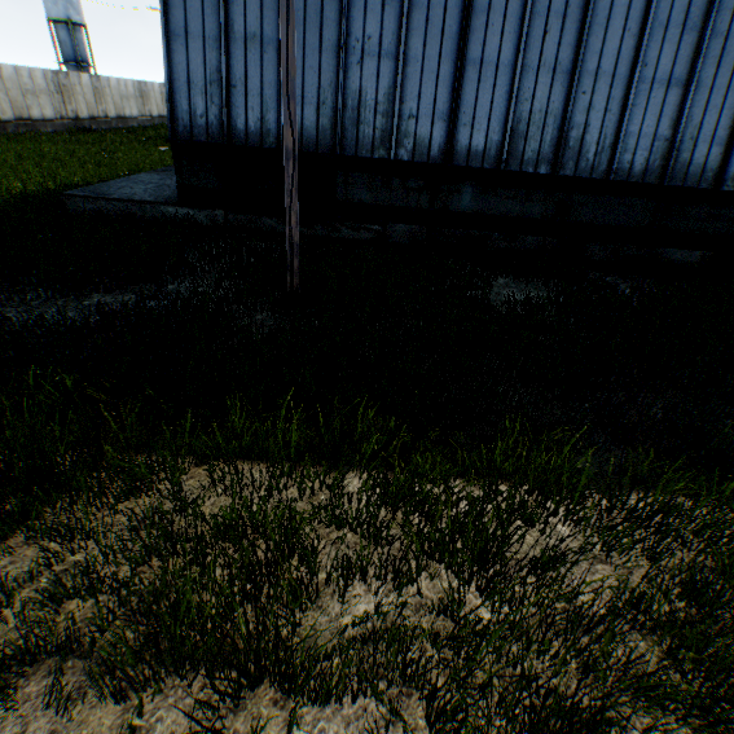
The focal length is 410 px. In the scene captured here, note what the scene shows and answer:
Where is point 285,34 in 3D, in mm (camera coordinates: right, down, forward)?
(-1099, -4506, 5611)

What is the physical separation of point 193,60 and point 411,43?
537 cm

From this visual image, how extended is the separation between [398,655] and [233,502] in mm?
1757

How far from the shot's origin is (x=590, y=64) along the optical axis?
1001 centimetres

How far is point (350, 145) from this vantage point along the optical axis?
35.3 ft

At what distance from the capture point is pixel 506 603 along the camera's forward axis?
3.32 m

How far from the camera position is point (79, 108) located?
101ft

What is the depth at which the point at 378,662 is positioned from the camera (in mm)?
2633

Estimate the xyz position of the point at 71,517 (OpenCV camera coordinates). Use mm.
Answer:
(-2445, 1249, 3499)

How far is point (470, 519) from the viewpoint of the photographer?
3.62 meters

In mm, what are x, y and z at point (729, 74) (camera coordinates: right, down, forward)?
(8951, -7206, 9980)

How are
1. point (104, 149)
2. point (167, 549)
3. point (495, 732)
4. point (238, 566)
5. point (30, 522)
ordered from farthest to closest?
point (104, 149)
point (30, 522)
point (238, 566)
point (167, 549)
point (495, 732)

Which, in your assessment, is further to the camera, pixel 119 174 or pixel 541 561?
pixel 119 174

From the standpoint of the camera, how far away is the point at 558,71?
10093mm

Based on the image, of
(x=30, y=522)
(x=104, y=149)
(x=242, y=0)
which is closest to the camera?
(x=30, y=522)

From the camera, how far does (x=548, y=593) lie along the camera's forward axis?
10.2ft

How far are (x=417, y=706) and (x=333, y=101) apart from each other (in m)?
11.9

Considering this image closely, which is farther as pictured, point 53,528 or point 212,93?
point 212,93

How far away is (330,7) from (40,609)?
40.8ft

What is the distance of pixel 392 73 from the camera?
33.5ft

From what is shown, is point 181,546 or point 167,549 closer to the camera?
point 167,549

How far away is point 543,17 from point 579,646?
1266cm

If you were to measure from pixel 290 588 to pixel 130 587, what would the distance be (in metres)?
1.19
